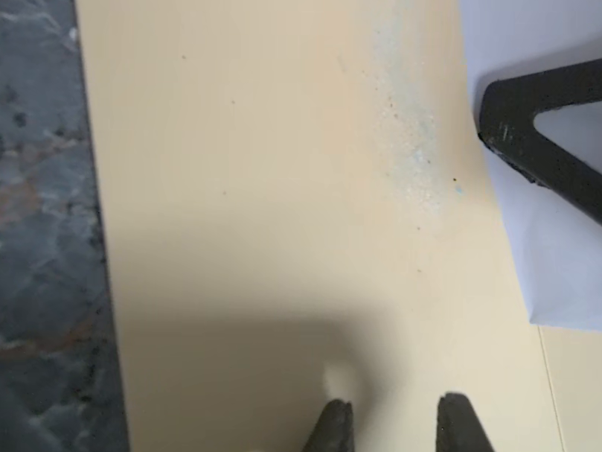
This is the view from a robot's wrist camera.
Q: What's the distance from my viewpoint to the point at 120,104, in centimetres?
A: The depth is 9 centimetres.
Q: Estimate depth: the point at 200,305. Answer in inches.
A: 4 inches from the camera.
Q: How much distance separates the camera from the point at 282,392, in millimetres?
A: 99 millimetres or so.
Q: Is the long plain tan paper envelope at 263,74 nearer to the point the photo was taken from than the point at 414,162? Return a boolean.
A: True
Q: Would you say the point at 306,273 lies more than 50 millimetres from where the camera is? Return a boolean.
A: True
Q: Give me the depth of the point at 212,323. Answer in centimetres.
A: I'd say 9 centimetres.
